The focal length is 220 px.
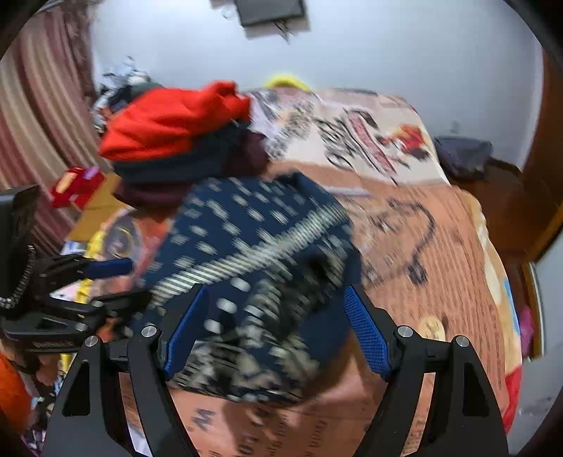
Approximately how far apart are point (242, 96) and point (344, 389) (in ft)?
1.501

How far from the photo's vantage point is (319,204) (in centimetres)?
19.2

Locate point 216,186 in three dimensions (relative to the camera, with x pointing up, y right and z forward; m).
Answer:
(0.050, -0.060, 0.219)

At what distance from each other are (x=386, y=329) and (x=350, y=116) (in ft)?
2.004

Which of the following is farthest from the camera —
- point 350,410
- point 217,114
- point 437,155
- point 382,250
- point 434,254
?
point 437,155

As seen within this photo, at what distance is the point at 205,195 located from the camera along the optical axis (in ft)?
0.684

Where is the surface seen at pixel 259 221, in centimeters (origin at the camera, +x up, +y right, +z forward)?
(1.1, -1.3, 17.9)

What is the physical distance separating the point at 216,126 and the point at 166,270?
23.6 centimetres

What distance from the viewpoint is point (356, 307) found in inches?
3.76

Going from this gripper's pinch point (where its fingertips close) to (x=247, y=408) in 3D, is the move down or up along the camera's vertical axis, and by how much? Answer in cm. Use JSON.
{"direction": "down", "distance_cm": 9.7}

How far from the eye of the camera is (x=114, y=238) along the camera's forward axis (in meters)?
0.373

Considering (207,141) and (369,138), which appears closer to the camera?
(207,141)

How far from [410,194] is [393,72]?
3.833ft

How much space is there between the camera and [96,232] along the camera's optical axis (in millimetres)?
539

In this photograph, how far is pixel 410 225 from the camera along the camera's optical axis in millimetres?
253

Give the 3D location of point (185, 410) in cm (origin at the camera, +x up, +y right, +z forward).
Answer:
(-14.6, -7.4, 12.5)

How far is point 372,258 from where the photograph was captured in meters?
0.237

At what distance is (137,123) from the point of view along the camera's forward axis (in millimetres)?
266

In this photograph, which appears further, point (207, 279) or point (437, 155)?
point (437, 155)

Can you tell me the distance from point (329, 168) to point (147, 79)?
173.1cm

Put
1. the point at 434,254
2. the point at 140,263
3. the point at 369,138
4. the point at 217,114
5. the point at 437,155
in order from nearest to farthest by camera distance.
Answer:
the point at 434,254, the point at 217,114, the point at 140,263, the point at 369,138, the point at 437,155

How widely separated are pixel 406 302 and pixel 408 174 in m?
0.338

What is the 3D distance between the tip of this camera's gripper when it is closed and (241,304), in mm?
23

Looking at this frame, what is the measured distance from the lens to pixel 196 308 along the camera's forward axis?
9.1cm

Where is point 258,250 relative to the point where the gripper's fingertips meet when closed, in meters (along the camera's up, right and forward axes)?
(0.025, -0.012, 0.029)

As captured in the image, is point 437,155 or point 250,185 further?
point 437,155

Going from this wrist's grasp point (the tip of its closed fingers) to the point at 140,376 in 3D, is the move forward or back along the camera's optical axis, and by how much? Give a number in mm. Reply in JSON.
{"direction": "back", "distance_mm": 81}
